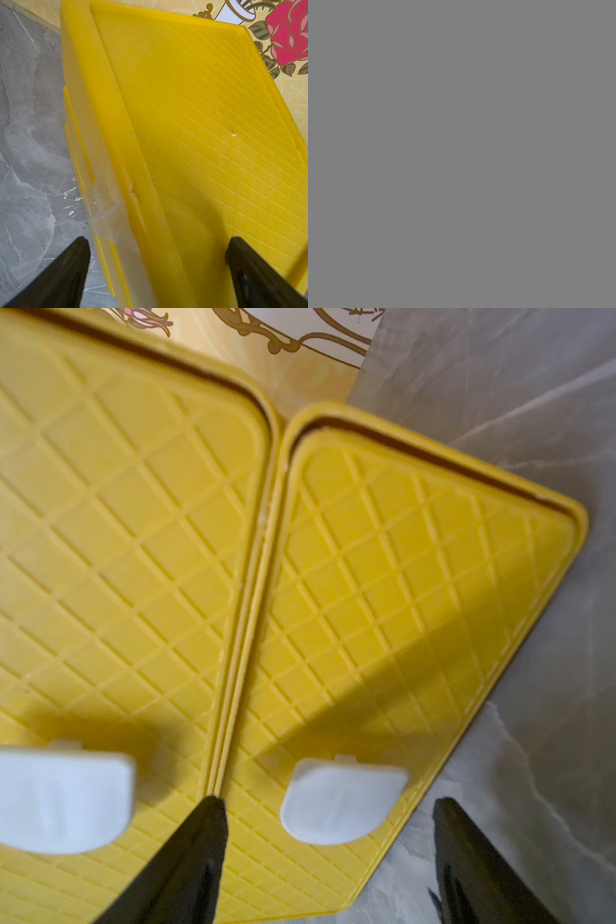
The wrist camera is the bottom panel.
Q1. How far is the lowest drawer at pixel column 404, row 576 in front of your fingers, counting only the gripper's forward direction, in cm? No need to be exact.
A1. 1

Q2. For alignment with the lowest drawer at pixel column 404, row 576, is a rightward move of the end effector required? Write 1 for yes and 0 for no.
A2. 1

